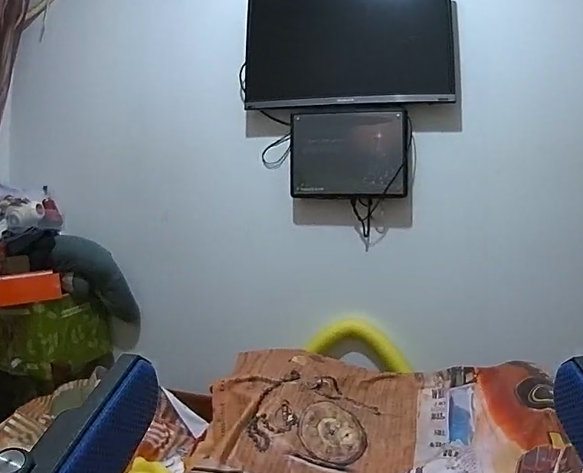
Need to know how much deeper the point at (225, 362) is than the point at (552, 141). Along the optical axis, the point at (225, 362) lies beyond the point at (552, 141) by 0.42 metres.
please estimate depth for the point at (433, 164) From the look of it, the point at (433, 164) is 1.52 metres from the camera.
Given 2.5 metres, is the point at (130, 275) nearer the camera than that? Return a boolean. true
